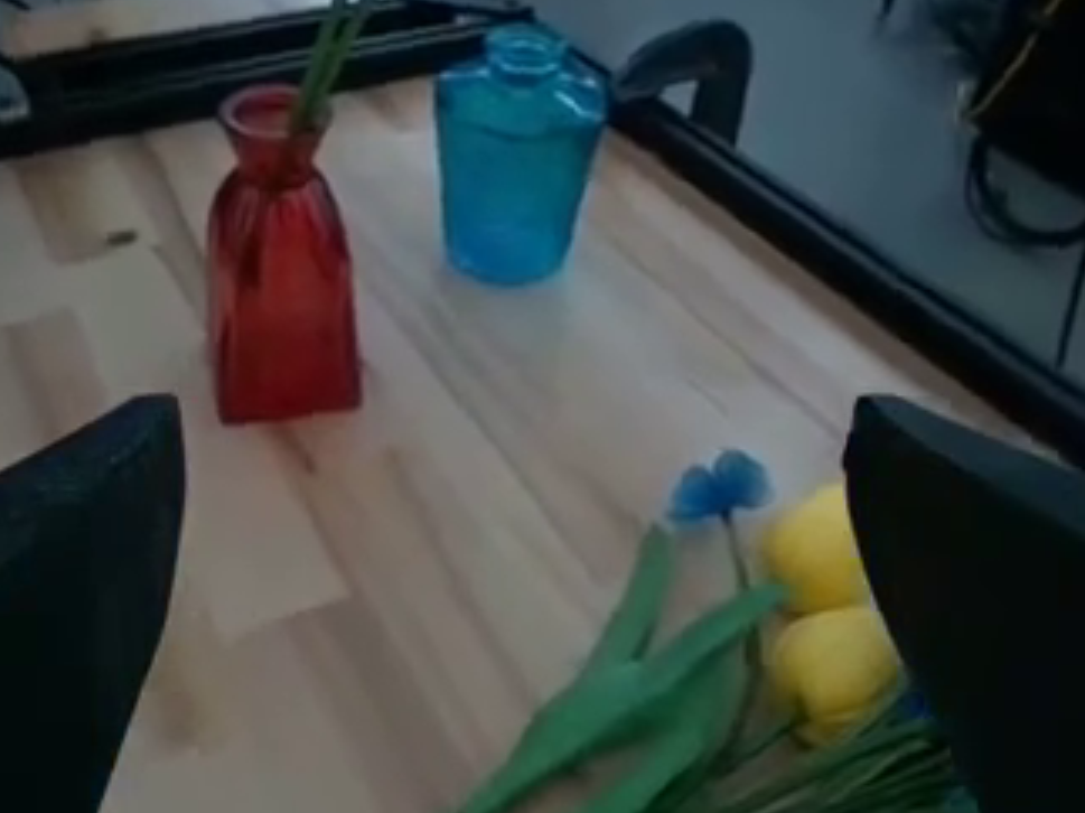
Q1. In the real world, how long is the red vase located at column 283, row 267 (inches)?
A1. Around 4.5 inches long.

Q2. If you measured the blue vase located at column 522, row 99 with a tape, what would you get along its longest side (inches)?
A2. Probably 4.1 inches.

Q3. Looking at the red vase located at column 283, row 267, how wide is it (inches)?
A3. Around 1.8 inches, I'd say.

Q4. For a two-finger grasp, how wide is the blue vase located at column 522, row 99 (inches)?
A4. Something like 2.4 inches.

